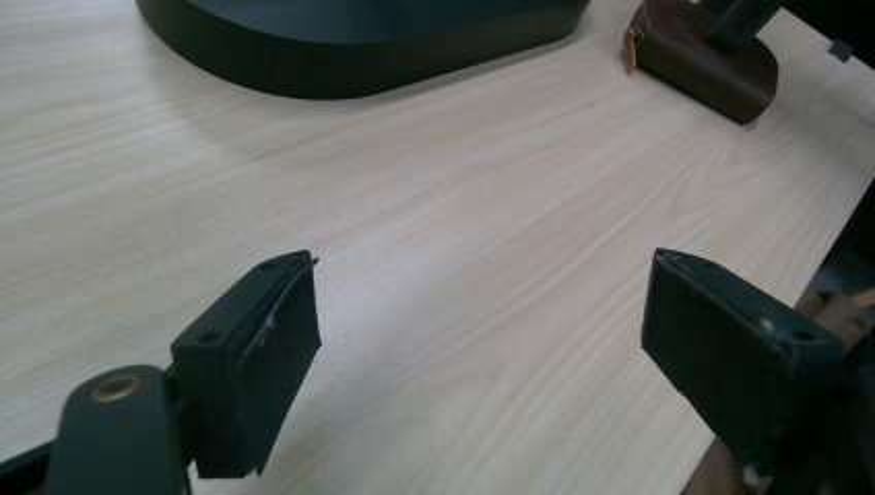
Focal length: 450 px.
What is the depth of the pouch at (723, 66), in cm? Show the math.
Physical size ≈ 10.4 cm
Edges: (630, 23), (774, 90)
Apparent size = √((774 - 630)² + (90 - 23)²) = 159 px
Distance from the camera = focal length · physical size / apparent size = 450 · 10.4 / 159 = 29.4 cm
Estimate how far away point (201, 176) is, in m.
0.17
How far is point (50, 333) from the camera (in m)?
0.12
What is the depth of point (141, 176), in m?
0.16
